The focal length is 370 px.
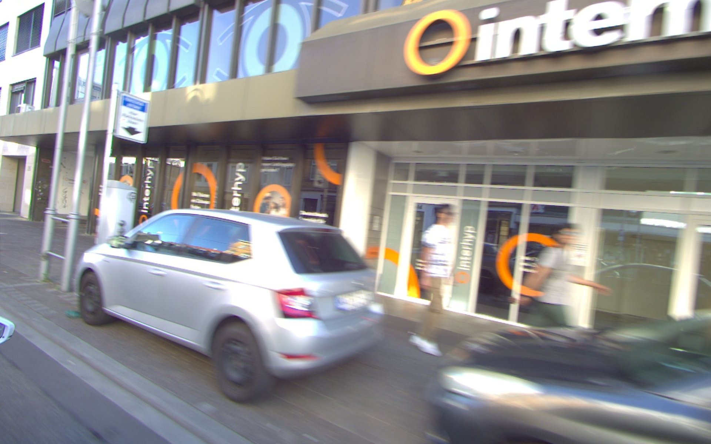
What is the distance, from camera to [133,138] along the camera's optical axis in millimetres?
6327

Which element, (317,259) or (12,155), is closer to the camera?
(317,259)

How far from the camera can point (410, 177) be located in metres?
9.45

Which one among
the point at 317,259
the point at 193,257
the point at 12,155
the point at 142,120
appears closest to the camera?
the point at 317,259

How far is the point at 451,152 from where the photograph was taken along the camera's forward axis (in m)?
6.94

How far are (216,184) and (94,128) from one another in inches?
137

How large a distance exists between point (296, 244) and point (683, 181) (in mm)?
7112

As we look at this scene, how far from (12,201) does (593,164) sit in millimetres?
24108

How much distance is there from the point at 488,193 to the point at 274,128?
169 inches

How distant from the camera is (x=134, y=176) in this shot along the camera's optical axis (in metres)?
13.5

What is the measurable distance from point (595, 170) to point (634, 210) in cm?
86

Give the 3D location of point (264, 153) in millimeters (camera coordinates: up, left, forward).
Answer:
(1735, 2119, 8399)

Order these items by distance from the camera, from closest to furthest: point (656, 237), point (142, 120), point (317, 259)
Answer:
point (317, 259) → point (142, 120) → point (656, 237)

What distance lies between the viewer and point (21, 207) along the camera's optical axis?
18.5m

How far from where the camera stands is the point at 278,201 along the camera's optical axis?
26.6ft

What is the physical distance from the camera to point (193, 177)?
982 centimetres

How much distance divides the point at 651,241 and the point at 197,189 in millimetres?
12247

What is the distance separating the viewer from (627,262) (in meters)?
9.72

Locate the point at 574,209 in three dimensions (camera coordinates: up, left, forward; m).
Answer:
(0.38, -3.78, 6.34)

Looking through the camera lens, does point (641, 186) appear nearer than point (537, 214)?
Yes

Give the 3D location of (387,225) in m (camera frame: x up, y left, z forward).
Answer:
(0.15, -0.69, 8.23)

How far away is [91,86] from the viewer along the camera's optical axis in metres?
5.34
